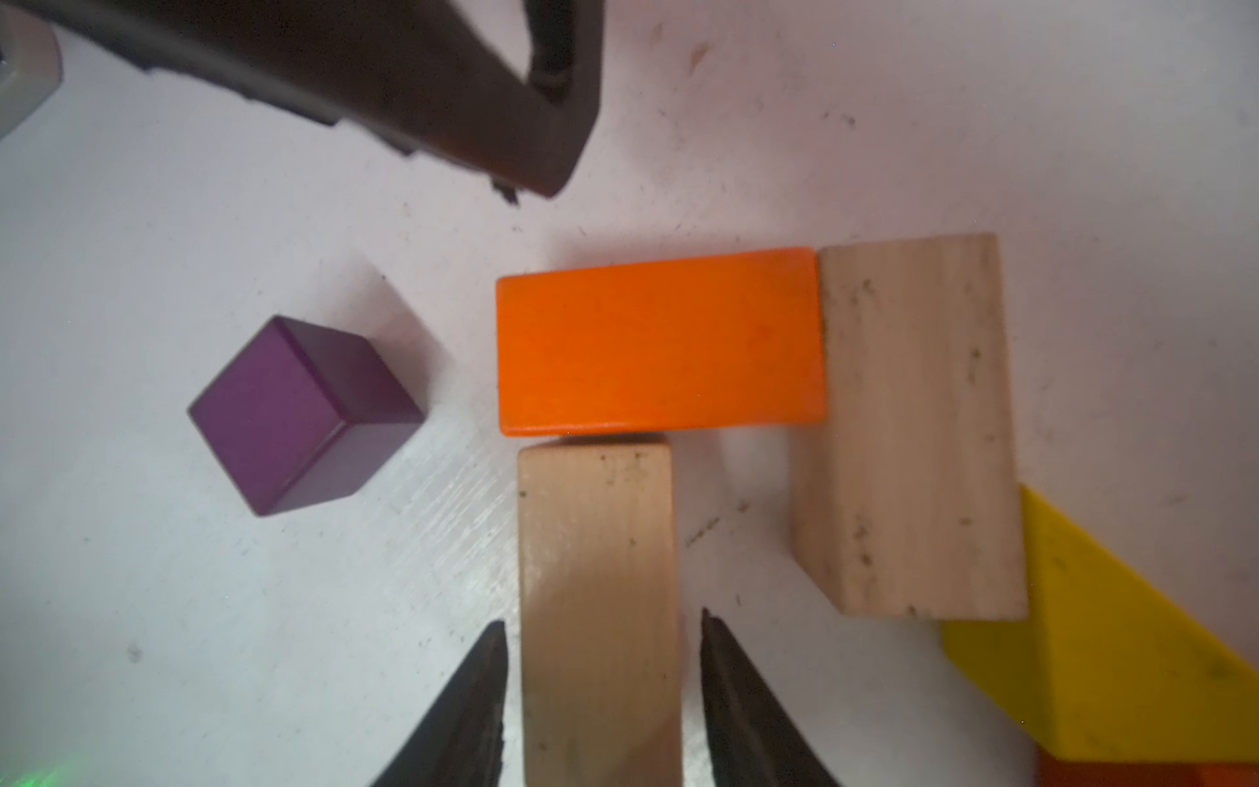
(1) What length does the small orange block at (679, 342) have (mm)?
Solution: Approximately 60 millimeters
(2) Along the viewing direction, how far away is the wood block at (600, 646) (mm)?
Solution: Approximately 80 millimeters
